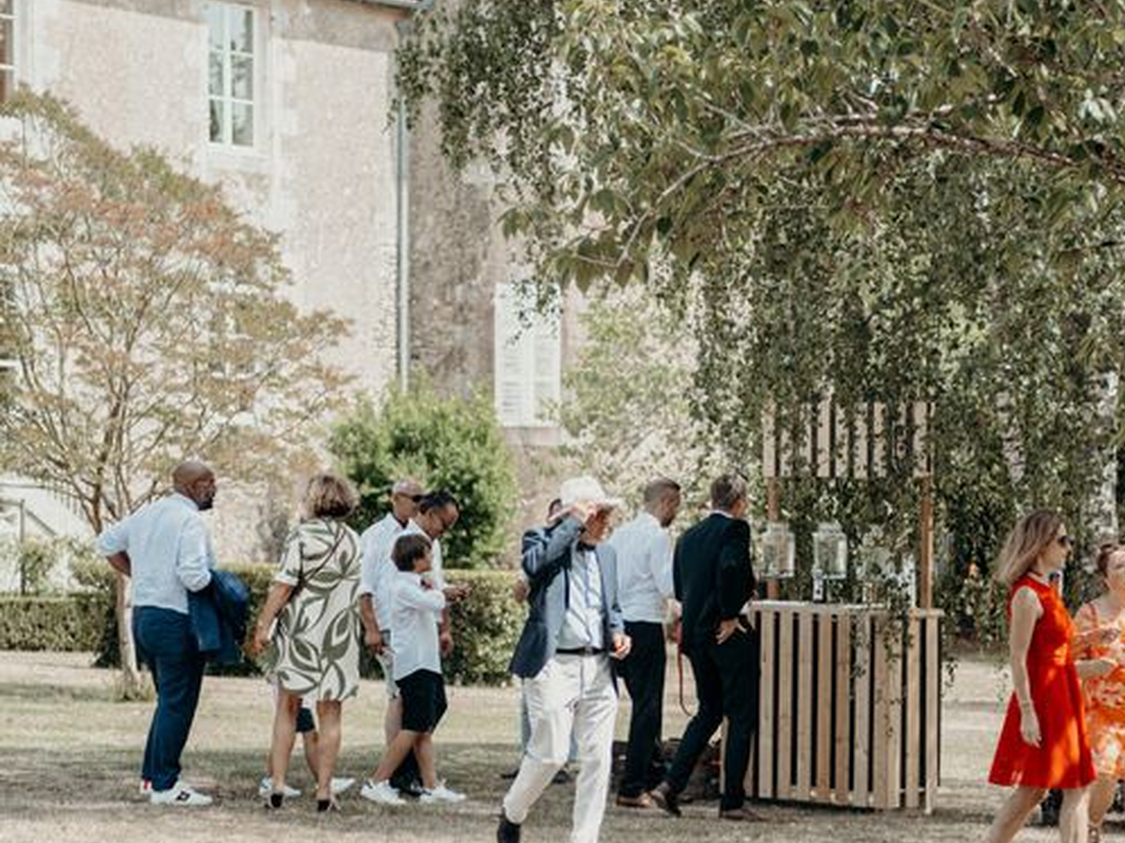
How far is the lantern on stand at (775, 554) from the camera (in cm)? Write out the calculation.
Edge pixels: (778, 521), (776, 579)
Physical size ≈ 34.9 cm
Size in pixels = √((778 - 776)² + (579 - 521)²) = 58 px
Focal length ≈ 2460 px
Depth = focal length · physical size / size in pixels = 2460 · 34.9 / 58 = 1480.2 cm
